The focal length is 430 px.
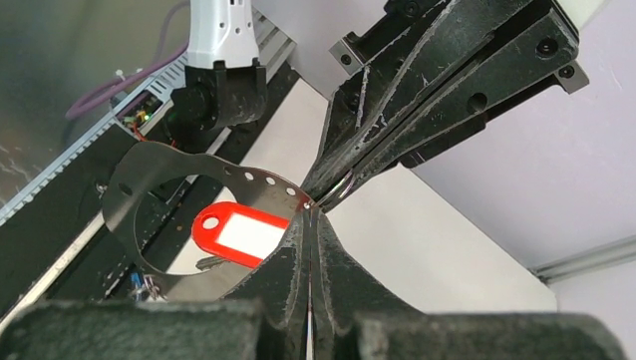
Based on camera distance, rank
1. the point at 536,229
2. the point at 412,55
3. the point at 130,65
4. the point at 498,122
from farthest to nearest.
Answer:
the point at 536,229 > the point at 498,122 > the point at 130,65 > the point at 412,55

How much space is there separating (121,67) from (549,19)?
0.52 meters

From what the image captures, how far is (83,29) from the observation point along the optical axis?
1.770ft

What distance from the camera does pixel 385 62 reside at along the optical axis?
0.20m

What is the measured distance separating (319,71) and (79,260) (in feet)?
1.74

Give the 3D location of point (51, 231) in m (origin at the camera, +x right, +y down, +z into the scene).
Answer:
(-0.263, 0.051, 0.420)

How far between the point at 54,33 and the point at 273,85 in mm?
313

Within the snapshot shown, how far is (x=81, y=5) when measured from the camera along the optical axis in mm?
553

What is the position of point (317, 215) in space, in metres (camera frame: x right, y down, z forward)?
(0.000, 0.012, 0.144)

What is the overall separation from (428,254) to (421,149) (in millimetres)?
541

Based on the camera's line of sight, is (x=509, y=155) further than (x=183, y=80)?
Yes

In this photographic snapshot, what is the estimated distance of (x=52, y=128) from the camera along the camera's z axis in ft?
1.52

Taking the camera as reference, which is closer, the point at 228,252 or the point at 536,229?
the point at 228,252

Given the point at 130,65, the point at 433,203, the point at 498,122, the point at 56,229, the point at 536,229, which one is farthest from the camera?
the point at 536,229

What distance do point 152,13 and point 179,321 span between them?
677 millimetres

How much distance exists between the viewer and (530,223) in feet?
2.91

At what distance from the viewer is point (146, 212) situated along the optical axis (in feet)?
1.60

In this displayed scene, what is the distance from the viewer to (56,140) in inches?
18.16

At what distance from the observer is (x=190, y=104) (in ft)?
1.51

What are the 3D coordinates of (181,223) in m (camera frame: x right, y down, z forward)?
(-0.163, 0.052, 0.514)

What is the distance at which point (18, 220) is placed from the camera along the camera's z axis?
0.41 metres

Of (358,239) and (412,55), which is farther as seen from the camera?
(358,239)
